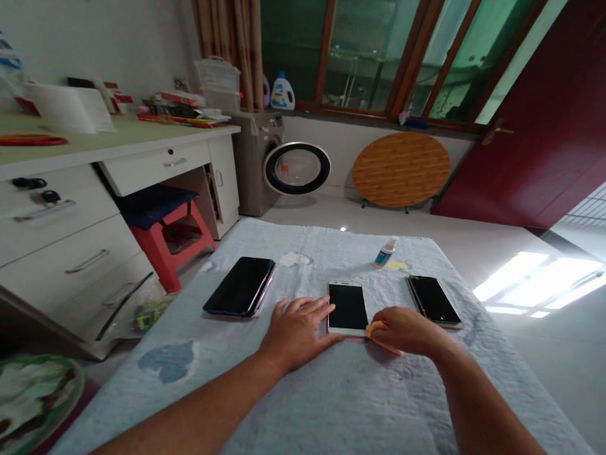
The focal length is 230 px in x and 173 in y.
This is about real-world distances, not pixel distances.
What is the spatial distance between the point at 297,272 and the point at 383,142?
5.731 ft

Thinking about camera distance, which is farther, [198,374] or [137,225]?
[137,225]

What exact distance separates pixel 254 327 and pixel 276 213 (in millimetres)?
1580

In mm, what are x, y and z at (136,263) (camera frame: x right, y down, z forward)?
(-549, 162, 805)

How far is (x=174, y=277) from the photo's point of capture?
100.2cm

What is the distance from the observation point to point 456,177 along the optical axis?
187.4 cm

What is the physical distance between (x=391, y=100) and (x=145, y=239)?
2.031 m

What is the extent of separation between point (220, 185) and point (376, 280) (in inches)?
40.15

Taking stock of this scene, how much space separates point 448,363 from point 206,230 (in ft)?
3.693

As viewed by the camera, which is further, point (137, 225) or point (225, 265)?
point (137, 225)

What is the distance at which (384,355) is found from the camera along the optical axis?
0.334m

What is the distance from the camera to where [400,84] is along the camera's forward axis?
1.655 metres

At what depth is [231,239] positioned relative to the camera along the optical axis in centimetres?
61.4

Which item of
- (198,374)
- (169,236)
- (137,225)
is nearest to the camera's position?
(198,374)

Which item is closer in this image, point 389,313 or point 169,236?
point 389,313

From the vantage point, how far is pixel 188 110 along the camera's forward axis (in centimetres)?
99.8

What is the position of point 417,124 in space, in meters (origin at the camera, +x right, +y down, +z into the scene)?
(0.905, -1.082, 1.740)

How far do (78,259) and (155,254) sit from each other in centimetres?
29.3

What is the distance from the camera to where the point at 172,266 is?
987mm

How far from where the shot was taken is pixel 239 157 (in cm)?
143.0

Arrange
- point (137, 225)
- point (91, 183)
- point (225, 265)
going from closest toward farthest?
point (225, 265), point (91, 183), point (137, 225)

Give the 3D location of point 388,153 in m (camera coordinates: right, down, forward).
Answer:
(0.695, -0.797, 1.795)

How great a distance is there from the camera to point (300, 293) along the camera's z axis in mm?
445
